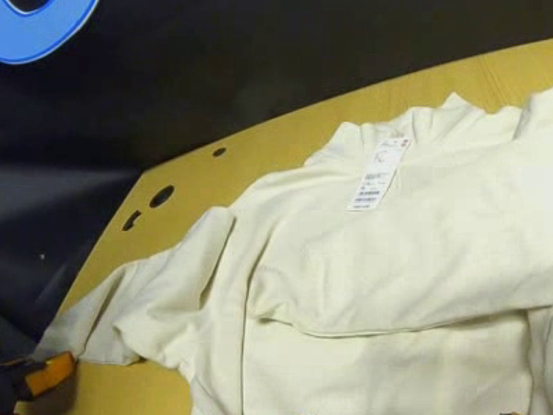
the spot at (539,388) further than 300 mm from cam
Return a boolean.
false
Determine whether the spot at (161,292) is located at a distance greater than 200 mm from the camera. Return a boolean.
true
Would the spot at (385,406) be more than 530 mm from the camera in this shot? Return a boolean.
false
how far away is the cream garment @ (416,305) from the camera in this shot
Answer in millimetres.
The estimated depth of the cream garment @ (416,305) from the camera is 294 mm.
